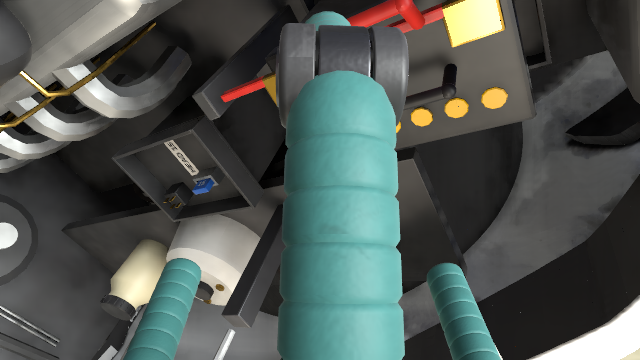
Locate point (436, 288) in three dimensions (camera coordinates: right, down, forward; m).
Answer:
(0.042, 0.039, 0.138)

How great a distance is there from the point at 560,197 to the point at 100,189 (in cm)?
107.6

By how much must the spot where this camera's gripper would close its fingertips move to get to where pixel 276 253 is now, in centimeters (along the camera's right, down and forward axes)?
(-6.0, 9.2, 40.2)

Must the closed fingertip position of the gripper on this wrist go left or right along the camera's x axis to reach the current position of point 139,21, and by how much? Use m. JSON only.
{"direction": "left", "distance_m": 0.164}

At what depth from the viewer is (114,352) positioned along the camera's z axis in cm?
111.7

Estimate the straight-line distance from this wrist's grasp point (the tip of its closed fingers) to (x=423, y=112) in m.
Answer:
0.23

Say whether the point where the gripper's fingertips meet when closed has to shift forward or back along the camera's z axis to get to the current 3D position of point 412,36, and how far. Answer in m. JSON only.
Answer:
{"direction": "forward", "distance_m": 0.165}

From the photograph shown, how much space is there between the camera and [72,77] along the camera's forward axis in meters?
0.42

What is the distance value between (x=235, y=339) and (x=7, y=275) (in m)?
0.50

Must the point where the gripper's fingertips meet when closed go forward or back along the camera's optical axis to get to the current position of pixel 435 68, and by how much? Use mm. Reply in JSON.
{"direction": "forward", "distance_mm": 176}

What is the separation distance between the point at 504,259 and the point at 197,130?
1.992 feet

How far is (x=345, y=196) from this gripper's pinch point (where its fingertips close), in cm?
9.2

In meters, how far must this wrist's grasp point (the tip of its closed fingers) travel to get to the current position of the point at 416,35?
0.22

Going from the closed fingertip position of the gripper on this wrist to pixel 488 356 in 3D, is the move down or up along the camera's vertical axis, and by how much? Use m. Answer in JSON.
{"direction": "down", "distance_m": 0.042}

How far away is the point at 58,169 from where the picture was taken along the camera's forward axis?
943mm

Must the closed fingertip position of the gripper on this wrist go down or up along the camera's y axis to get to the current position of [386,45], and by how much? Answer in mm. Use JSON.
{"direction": "up", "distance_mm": 27}

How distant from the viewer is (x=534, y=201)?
0.79m

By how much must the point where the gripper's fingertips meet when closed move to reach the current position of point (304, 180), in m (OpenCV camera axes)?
(-0.001, -0.011, -0.089)

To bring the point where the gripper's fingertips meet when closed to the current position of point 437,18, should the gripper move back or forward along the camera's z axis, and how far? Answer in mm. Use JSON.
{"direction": "forward", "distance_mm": 122}

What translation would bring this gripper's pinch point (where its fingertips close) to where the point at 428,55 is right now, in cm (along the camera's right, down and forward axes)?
(8.7, -11.0, 17.1)
